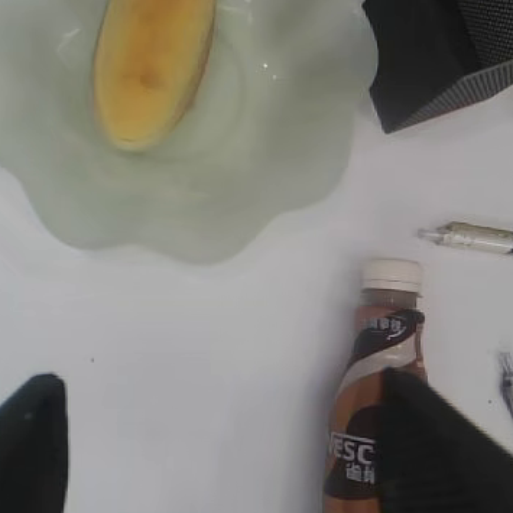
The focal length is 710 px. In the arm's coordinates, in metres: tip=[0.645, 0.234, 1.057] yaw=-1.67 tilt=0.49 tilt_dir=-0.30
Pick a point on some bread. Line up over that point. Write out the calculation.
Bread: at (156, 32)
Where the gripper would land: (162, 345)
Error right in the image ≈ -0.009 m
Error up in the image ≈ 0.159 m
Image right, in the arm's axes = (cos(yaw), sin(yaw)) = (cos(-1.67), sin(-1.67)) = (-0.099, -0.995)
Image up, in the arm's axes = (-sin(yaw), cos(yaw)) = (0.995, -0.099)
Move = error right × image right + error up × image up = -0.009 × (-0.099, -0.995) + 0.159 × (0.995, -0.099) = (0.159, -0.007) m
New position = tip + move = (0.645, 0.234) + (0.159, -0.007) = (0.804, 0.227) m
Distance to move = √(0.159² + (-0.007)²) = 0.159 m
Lined up before moving (within 0.02 m)? 0.159 ≥ 0.02, so no
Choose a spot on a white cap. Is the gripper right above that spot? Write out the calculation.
White cap: at (385, 273)
Where the gripper would land: (162, 345)
Error right in the image ≈ 0.118 m
Error up in the image ≈ 0.041 m
Image right, in the arm's axes = (cos(yaw), sin(yaw)) = (cos(-1.67), sin(-1.67)) = (-0.099, -0.995)
Image up, in the arm's axes = (-sin(yaw), cos(yaw)) = (0.995, -0.099)
Move = error right × image right + error up × image up = 0.118 × (-0.099, -0.995) + 0.041 × (0.995, -0.099) = (0.029, -0.121) m
New position = tip + move = (0.645, 0.234) + (0.029, -0.121) = (0.674, 0.113) m
Distance to move = √(0.029² + (-0.121)²) = 0.124 m
Lined up (within 0.02 m)? 0.124 ≥ 0.02, so no
